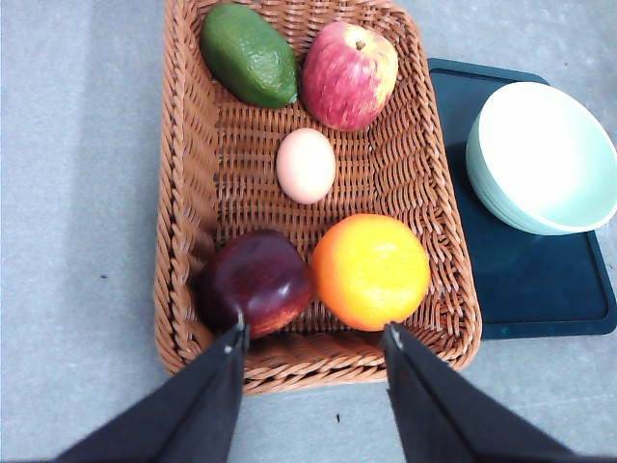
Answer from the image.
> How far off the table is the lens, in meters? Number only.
0.310
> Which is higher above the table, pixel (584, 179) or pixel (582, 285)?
pixel (584, 179)
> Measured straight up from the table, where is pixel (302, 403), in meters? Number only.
0.000
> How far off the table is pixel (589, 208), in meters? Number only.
0.049
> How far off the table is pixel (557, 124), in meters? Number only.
0.041
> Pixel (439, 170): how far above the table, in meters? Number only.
0.064
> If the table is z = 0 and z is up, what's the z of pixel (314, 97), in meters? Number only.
0.047
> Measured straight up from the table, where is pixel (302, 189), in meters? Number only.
0.042
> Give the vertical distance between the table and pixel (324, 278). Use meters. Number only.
0.055
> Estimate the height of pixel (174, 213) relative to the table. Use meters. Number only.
0.066
